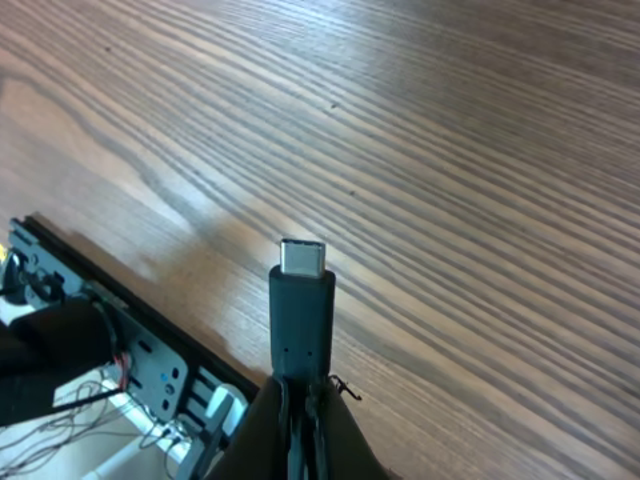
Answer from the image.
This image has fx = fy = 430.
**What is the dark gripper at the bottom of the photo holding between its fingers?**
a black cable connector

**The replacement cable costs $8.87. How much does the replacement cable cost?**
The replacement cable costs $8.87.

**Depth estimate for the wooden table at 504,159, please.**
9.0 inches

**If I'm looking through this camera, how far away is pixel 308,71?**
10.4 inches

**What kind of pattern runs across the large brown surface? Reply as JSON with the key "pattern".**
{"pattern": "wood grain"}

**Looking at this photo, what's the depth of pixel 607,152?**
8.2 inches

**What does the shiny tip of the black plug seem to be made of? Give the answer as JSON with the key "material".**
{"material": "metal"}

